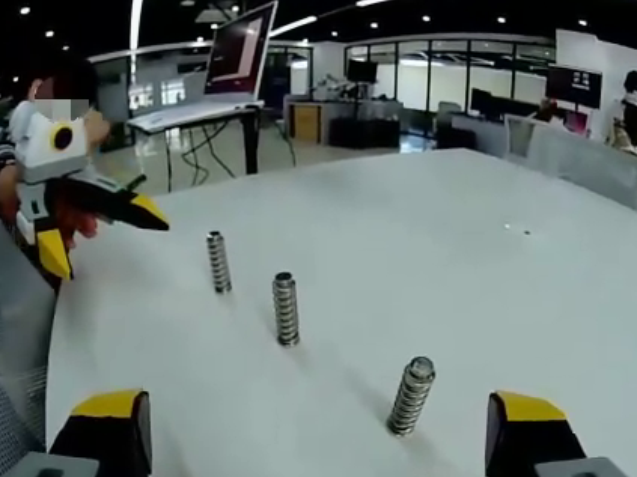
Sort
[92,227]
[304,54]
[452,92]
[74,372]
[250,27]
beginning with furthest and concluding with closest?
[304,54], [452,92], [250,27], [92,227], [74,372]

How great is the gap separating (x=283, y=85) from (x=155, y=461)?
5839 mm

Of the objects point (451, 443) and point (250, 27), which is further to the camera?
point (250, 27)

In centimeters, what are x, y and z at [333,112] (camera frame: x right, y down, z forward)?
(24.3, -196.8, 468.7)

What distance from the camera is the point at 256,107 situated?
0.632 meters

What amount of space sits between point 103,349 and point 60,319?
0.086m

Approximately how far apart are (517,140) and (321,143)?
322.2cm

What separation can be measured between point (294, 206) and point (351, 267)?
19.8 cm

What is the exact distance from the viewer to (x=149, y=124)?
56.5 cm

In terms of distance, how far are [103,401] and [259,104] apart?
0.664m

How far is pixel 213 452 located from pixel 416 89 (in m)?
5.866

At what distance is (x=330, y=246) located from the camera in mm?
372

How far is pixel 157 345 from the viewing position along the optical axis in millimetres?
220

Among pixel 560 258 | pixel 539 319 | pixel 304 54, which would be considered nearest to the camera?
pixel 539 319

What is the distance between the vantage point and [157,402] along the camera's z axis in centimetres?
17.0

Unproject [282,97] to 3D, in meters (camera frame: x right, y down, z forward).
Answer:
(-0.610, -2.483, 5.171)

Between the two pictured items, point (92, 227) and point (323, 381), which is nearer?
point (323, 381)

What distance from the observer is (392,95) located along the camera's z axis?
5180 mm

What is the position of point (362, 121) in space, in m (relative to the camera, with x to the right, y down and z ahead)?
(0.679, -1.819, 4.673)

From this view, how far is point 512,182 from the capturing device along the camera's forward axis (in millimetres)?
690

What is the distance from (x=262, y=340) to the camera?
23.1 cm

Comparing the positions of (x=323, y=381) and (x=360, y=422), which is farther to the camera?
(x=323, y=381)

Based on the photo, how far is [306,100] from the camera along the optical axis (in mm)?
4892
